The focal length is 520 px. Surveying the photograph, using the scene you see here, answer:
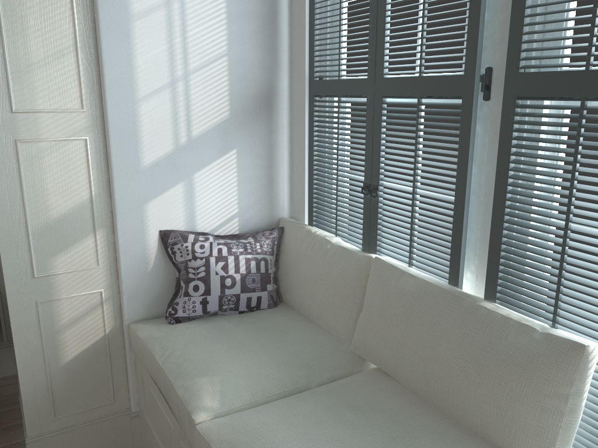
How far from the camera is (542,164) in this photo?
4.20 feet

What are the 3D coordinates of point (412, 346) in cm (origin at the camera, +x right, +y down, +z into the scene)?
(34, 37, 155)

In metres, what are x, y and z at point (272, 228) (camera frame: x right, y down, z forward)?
(-0.12, 0.02, 2.29)

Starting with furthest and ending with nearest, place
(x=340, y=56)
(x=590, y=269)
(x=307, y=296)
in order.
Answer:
(x=307, y=296), (x=340, y=56), (x=590, y=269)

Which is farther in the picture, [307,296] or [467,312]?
[307,296]

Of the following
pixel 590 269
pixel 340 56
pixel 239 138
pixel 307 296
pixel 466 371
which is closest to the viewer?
pixel 590 269

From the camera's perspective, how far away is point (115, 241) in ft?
6.78

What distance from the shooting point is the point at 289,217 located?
2.43 meters

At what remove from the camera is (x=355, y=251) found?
1.93 metres

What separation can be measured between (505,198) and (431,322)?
414mm

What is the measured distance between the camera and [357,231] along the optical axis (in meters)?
1.98

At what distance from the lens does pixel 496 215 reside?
55.3 inches

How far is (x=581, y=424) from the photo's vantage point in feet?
4.18

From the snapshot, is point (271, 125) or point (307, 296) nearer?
point (307, 296)

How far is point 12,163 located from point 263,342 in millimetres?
1095

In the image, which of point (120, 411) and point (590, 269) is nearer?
point (590, 269)

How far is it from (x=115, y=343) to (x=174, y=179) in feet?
2.40

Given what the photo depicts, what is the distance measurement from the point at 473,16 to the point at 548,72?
28 centimetres

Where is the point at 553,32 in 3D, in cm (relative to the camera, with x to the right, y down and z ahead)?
(63, -47, 128)

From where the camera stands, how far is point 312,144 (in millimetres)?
2165

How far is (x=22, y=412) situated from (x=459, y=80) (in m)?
2.18

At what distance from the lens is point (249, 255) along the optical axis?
7.06 ft

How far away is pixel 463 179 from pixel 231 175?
3.50ft
